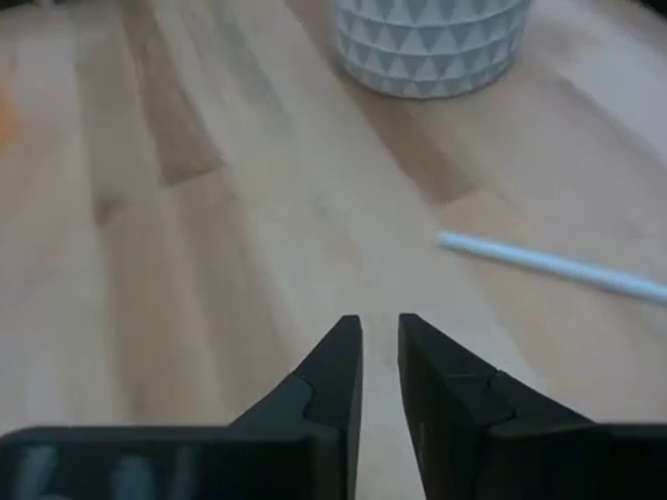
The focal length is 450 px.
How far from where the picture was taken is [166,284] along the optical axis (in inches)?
9.19

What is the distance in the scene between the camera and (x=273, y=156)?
0.275m

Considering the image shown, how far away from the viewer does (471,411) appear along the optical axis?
0.202 feet

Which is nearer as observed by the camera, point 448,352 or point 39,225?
point 448,352

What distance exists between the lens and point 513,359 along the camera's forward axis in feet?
0.636

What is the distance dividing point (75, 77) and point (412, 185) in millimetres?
273

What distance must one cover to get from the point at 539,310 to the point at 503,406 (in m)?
0.159

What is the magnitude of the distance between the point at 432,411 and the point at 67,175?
0.945 ft

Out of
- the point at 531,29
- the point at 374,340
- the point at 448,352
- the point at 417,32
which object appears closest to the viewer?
the point at 448,352

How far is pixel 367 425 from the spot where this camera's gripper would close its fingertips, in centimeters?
9.3

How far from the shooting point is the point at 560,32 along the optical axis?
312 millimetres

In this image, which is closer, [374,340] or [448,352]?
[448,352]

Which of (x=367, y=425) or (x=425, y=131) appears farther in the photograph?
(x=425, y=131)

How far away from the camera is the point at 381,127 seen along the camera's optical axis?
0.280m

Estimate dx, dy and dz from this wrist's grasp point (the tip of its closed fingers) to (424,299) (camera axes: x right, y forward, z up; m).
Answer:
(0.032, 0.104, -0.004)

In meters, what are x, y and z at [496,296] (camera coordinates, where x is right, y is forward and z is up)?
(0.077, 0.210, -0.022)

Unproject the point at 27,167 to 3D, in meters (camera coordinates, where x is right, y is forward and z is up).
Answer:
(-0.199, 0.292, 0.054)

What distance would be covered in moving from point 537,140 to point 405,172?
3.14 inches

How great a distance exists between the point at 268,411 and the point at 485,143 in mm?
239

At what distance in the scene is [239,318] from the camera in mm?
218

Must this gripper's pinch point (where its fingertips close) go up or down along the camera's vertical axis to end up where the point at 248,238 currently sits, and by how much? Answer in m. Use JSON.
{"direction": "up", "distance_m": 0.025}

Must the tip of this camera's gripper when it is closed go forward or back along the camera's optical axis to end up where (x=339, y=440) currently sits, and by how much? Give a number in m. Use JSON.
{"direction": "back", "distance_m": 0.056}

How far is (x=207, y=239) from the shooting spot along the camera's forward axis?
0.246 meters

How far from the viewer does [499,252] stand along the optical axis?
0.222 m

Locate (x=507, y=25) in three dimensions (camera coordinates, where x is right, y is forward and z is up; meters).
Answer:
(0.100, 0.256, 0.128)

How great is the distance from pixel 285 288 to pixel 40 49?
1.035 ft

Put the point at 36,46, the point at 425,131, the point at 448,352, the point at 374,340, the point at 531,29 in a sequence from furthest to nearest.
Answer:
1. the point at 36,46
2. the point at 531,29
3. the point at 425,131
4. the point at 374,340
5. the point at 448,352
